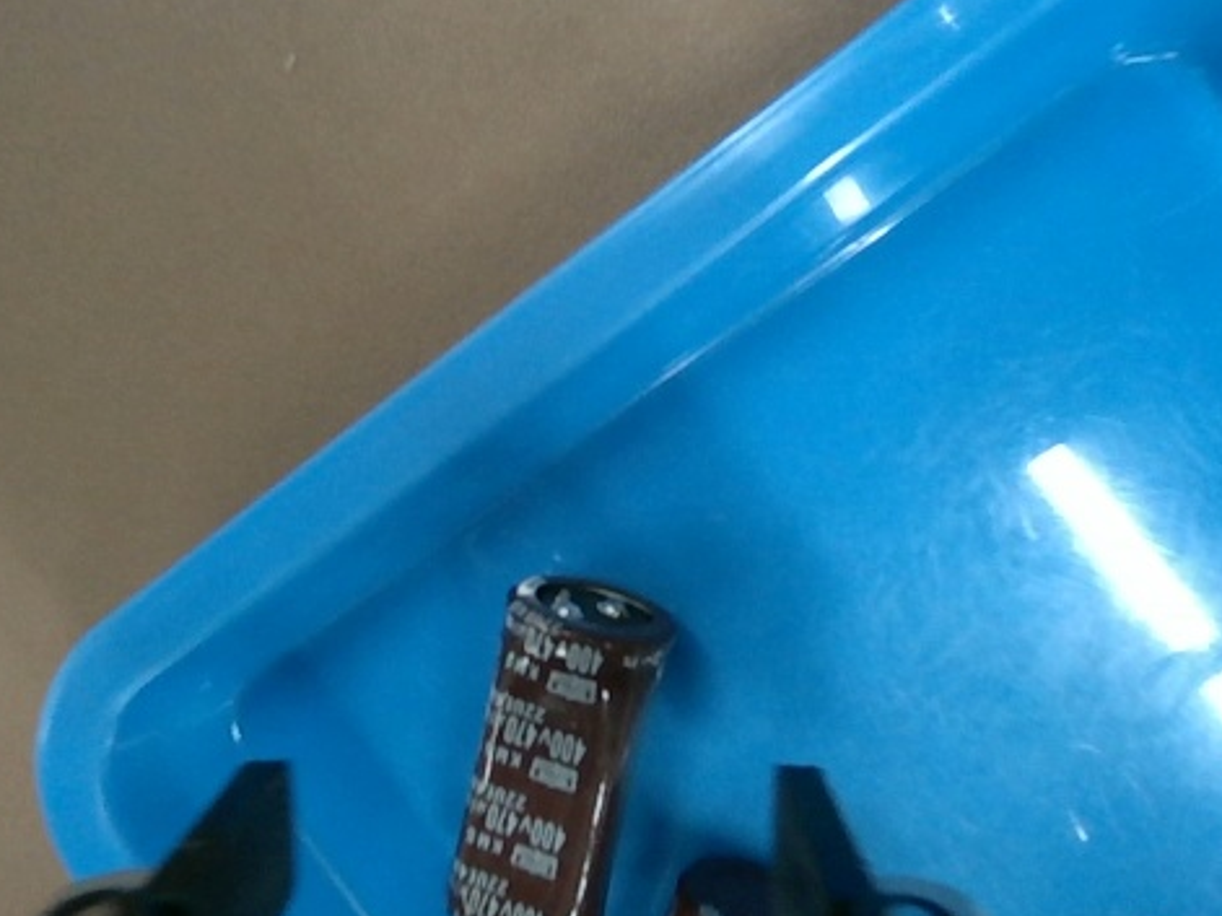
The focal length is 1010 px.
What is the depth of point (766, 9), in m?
0.173
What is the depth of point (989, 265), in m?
0.170
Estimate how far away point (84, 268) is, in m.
0.201
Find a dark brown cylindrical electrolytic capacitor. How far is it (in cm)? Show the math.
Location: (582, 650)
Endpoints: (479, 755), (618, 784)
Span in pixels = sqrt((618 - 479)**2 + (784 - 755)**2) = 142 px
Real span ~ 2.4 cm
Distance = focal length * real span / span in pixels = 1010 * 2.4 / 142 = 17.1 cm
